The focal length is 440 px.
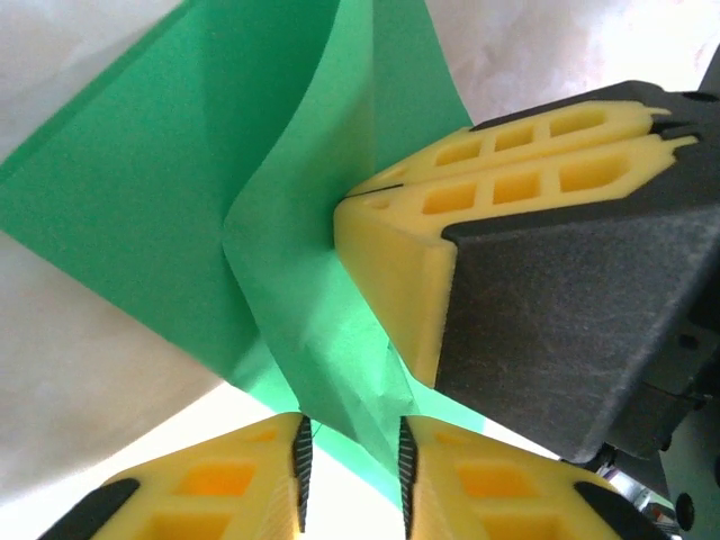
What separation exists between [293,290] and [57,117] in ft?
0.18

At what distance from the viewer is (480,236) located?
0.214ft

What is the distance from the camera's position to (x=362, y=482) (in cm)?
15.7

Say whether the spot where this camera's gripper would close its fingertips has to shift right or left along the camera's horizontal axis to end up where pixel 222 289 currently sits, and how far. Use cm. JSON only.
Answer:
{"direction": "left", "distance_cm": 2.8}

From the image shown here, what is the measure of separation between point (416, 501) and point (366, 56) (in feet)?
0.29

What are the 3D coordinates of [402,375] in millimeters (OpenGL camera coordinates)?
(16, -32, -141)

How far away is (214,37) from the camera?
74 mm

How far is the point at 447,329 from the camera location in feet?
0.25

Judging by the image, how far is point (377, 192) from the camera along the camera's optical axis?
0.09 m

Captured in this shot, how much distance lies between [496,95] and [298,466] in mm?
113

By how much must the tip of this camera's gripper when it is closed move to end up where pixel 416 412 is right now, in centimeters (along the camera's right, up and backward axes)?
(2.2, -1.4, -6.1)

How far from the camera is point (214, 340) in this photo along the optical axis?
0.09 m

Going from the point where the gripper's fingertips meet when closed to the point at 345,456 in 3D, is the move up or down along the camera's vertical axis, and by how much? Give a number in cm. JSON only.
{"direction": "down", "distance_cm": 2.4}

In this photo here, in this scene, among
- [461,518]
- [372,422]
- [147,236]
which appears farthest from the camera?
[372,422]

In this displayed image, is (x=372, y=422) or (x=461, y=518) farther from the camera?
(x=372, y=422)

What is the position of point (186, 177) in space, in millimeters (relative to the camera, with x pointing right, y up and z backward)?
(-30, 17, -79)

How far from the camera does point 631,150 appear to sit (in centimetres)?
7.0

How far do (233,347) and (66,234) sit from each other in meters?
0.04

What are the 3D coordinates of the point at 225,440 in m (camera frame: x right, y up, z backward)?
(-0.022, -0.029, -0.076)

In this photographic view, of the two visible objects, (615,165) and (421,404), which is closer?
(615,165)

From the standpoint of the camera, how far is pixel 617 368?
0.07 metres

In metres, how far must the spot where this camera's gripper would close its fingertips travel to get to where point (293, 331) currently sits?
0.03

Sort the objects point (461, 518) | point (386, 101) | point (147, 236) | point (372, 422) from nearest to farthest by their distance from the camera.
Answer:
point (461, 518)
point (147, 236)
point (386, 101)
point (372, 422)

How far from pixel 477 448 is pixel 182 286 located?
0.200 feet

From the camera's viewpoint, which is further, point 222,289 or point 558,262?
point 222,289

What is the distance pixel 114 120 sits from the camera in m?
0.07

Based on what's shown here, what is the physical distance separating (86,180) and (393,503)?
0.16 metres
